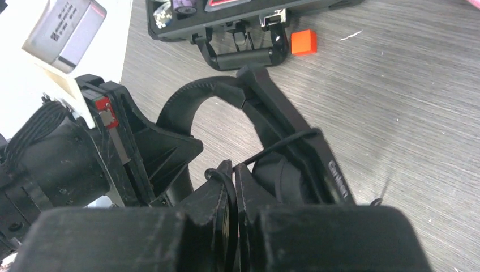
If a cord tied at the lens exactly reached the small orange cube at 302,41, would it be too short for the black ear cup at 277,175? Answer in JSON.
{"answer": "no"}
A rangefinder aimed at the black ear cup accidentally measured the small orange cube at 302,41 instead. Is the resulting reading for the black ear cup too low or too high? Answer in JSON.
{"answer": "too high"}
